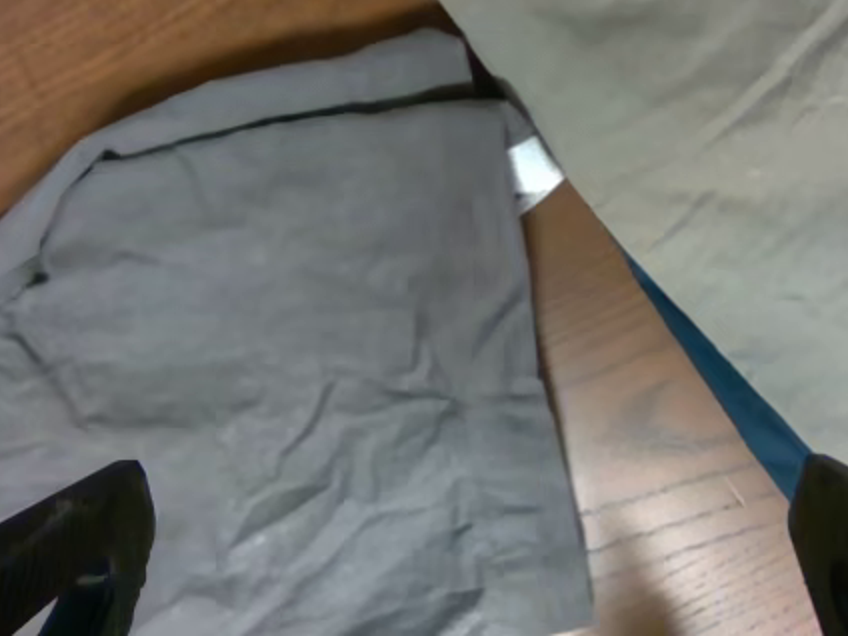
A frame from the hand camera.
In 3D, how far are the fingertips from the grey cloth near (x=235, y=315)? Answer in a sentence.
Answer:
Measured at the fingertips, my distance to the grey cloth near (x=235, y=315) is 26.9 centimeters.
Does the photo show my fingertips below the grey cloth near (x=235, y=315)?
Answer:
Yes.
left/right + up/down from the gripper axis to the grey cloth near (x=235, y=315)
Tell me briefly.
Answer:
Shift 12.1 centimeters to the left and 8.8 centimeters down.
